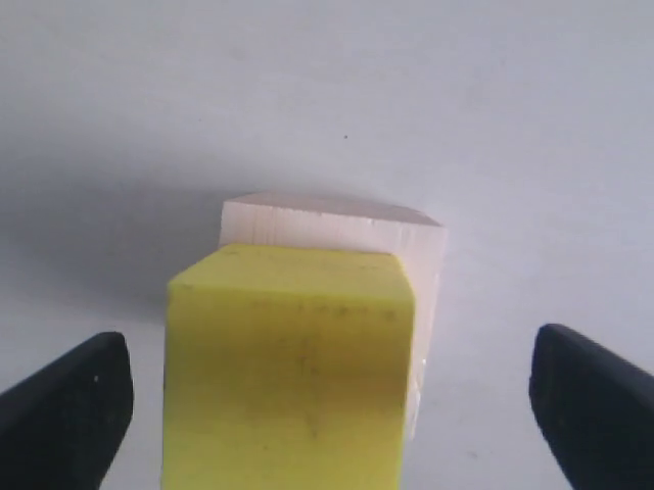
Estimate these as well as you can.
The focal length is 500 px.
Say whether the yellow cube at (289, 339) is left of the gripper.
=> yes
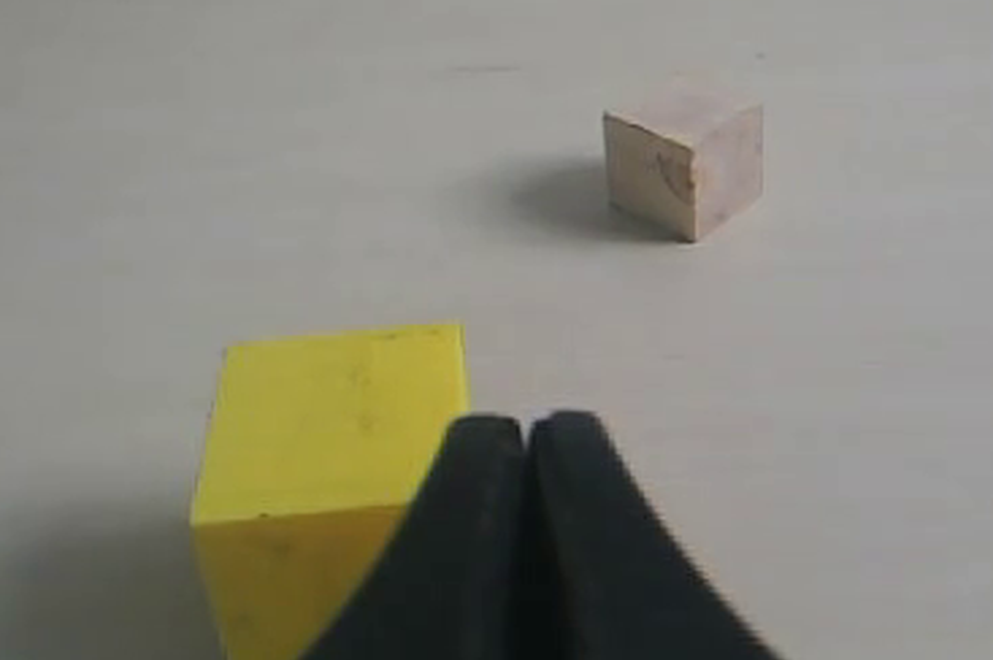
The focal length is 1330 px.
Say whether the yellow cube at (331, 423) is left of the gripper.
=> yes
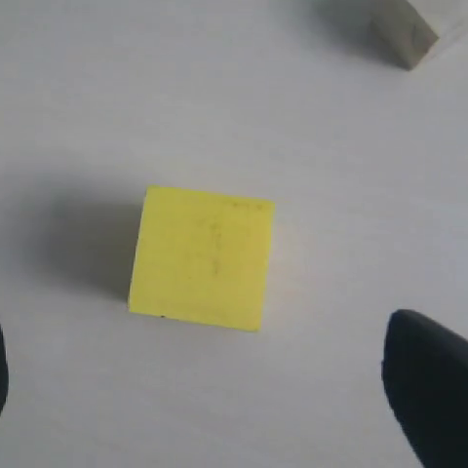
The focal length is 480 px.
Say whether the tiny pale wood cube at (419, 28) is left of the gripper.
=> no
